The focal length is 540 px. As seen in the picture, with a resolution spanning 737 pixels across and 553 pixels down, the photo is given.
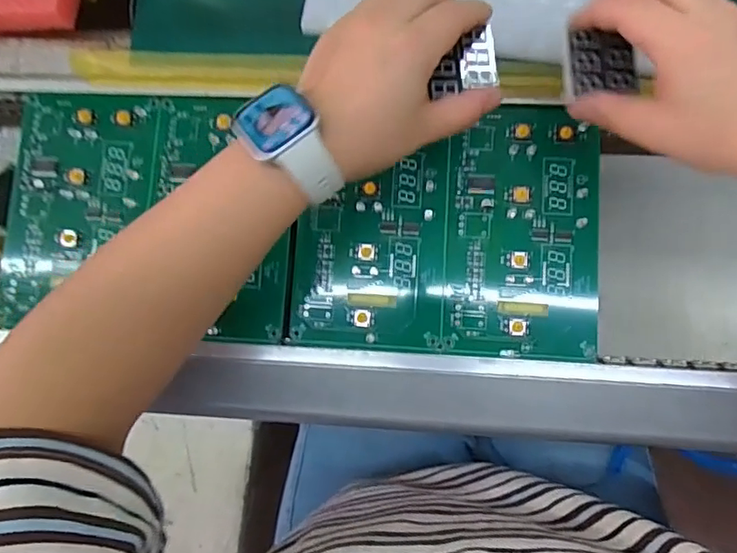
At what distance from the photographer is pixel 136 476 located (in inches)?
11.36

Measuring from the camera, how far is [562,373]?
0.344 m

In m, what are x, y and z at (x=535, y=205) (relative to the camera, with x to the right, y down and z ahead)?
(0.113, -0.048, 0.357)

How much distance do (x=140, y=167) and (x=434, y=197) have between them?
0.685 ft

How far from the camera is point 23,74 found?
39.1 cm

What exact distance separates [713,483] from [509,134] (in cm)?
57.9

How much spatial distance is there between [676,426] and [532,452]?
19.8cm

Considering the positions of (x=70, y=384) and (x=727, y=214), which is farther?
(x=727, y=214)

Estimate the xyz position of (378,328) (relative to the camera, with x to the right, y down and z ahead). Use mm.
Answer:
(8, 34, 360)

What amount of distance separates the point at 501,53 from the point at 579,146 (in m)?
0.083

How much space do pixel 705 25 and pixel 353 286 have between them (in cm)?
24.2

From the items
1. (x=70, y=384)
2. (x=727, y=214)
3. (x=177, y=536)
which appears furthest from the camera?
(x=177, y=536)

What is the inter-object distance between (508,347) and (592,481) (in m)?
0.206

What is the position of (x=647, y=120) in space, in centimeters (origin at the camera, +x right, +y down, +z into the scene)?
(14.2, -7.9, 26.4)

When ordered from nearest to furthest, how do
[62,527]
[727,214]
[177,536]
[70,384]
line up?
1. [62,527]
2. [70,384]
3. [727,214]
4. [177,536]

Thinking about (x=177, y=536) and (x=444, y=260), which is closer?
(x=444, y=260)

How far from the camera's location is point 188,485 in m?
0.576

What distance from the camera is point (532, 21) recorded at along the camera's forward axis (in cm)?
35.4

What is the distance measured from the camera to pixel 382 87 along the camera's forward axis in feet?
0.846

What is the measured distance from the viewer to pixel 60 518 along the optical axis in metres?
0.240

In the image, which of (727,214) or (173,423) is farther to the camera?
(173,423)

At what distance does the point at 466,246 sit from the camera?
0.360 meters

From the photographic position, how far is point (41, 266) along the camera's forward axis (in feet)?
1.283
